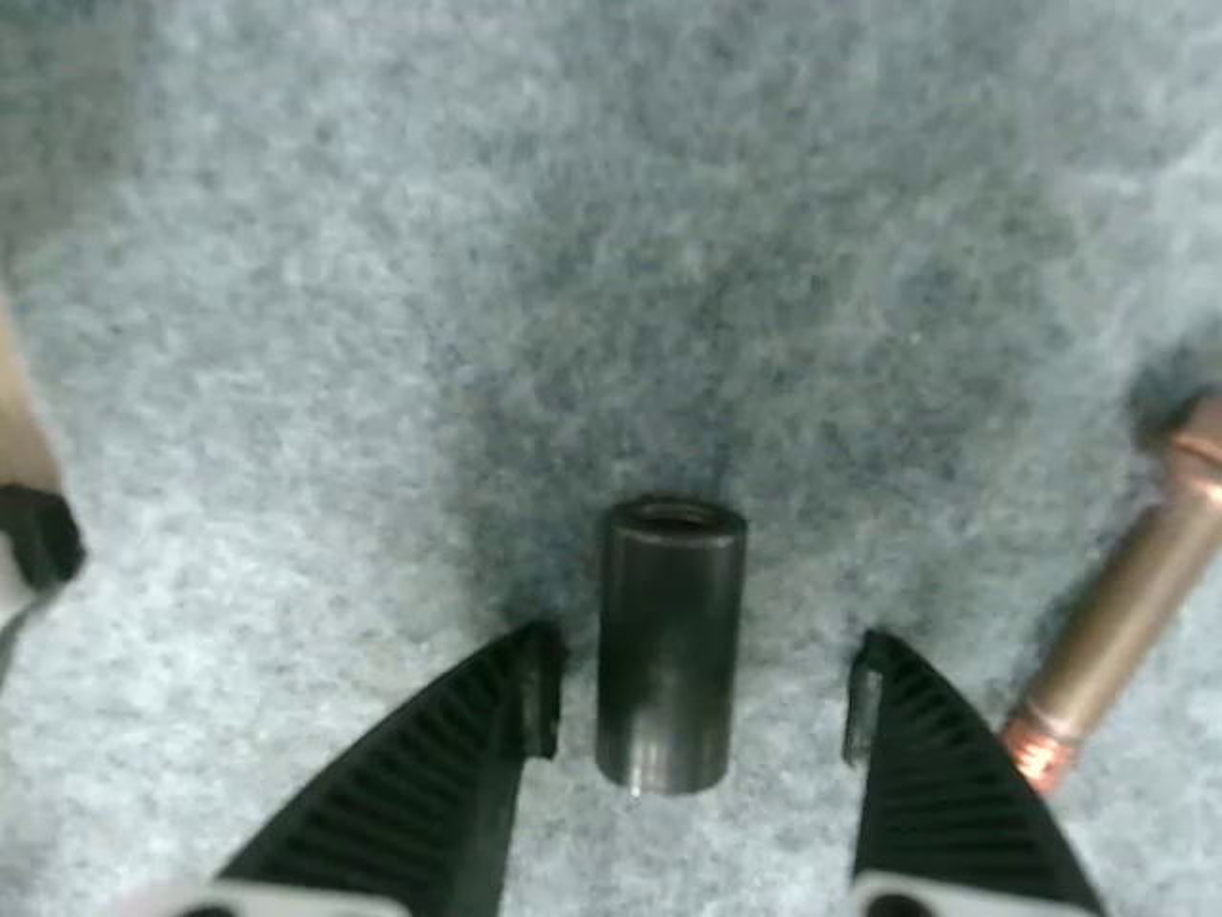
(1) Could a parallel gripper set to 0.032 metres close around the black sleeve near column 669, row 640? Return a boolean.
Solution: true
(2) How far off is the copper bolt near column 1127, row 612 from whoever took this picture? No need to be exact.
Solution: about 12 centimetres
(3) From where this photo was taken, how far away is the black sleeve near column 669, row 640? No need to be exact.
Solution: about 12 centimetres
